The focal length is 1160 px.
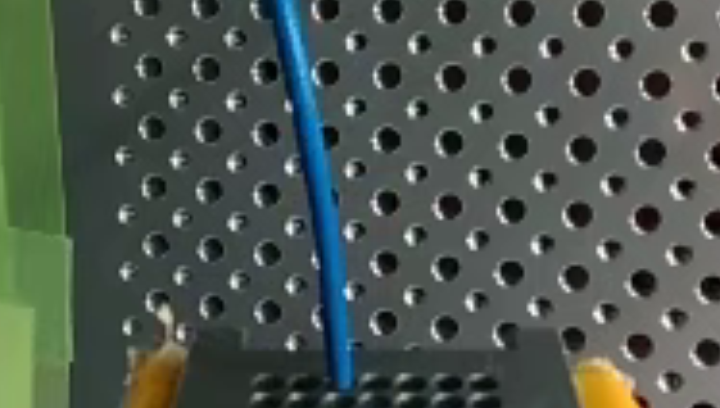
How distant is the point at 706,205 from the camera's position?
34.2 centimetres

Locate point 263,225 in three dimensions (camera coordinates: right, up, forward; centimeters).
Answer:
(-3.2, -0.7, 37.9)

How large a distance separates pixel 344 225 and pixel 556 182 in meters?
0.069

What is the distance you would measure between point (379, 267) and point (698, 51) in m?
0.118

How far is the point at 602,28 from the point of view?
33.9 cm

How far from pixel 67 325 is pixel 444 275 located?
137mm

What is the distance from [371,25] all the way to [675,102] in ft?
0.307

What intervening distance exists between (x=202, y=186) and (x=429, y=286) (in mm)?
83

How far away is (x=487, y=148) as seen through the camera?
355 millimetres

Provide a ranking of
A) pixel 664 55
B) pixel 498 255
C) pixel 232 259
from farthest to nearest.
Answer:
pixel 232 259
pixel 498 255
pixel 664 55

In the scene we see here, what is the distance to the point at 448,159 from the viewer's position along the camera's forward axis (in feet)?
1.178

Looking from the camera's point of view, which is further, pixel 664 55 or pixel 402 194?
pixel 402 194

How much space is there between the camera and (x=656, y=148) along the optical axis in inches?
13.60

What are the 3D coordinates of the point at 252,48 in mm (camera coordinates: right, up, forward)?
(-34, 49, 368)

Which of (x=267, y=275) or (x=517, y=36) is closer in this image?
(x=517, y=36)

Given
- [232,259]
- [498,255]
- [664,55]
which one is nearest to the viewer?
[664,55]

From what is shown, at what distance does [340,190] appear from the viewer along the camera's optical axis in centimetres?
37.0

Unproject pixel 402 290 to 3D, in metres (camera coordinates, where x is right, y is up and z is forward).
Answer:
(0.014, -0.028, 0.372)

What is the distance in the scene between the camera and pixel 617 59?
13.39 inches

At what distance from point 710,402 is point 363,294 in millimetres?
113

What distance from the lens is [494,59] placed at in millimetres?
349

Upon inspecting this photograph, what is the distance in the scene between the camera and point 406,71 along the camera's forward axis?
357 mm
